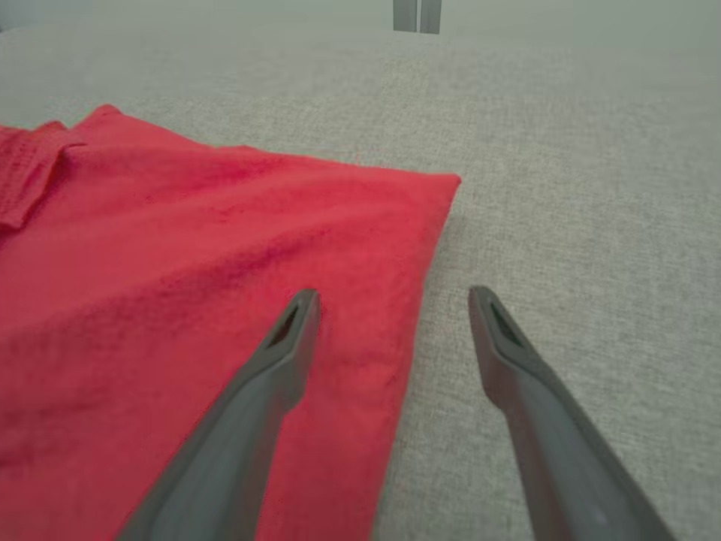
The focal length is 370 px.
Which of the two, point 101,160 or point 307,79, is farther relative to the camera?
point 307,79

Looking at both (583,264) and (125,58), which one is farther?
(125,58)

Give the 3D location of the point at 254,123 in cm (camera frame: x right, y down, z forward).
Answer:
(-6.3, -8.7, 22.2)

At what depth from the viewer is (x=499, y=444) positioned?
0.373ft

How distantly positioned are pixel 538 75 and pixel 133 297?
27.8 centimetres

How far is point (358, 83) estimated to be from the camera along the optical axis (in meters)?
0.248

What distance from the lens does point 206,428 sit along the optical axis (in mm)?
66

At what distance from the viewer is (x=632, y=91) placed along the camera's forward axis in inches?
9.28

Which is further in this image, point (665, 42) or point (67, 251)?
point (665, 42)

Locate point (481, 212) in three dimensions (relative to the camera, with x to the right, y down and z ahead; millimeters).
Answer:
(55, -27, 168)

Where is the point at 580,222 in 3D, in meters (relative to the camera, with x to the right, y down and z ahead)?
(0.099, -0.022, 0.161)

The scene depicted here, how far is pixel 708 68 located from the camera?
264 millimetres

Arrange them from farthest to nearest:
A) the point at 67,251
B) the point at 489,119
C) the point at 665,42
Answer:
the point at 665,42
the point at 489,119
the point at 67,251

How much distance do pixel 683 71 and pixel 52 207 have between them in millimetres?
405

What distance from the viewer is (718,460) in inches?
4.14

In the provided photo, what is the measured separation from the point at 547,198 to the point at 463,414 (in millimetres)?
111

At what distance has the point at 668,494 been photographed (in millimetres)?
102

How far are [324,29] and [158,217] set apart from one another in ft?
0.867

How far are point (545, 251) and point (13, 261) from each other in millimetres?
206

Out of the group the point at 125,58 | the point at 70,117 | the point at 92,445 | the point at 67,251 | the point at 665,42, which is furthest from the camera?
the point at 665,42

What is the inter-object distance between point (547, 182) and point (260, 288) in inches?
5.66

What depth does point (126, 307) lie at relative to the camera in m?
0.120

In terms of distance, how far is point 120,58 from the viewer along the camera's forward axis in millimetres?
304
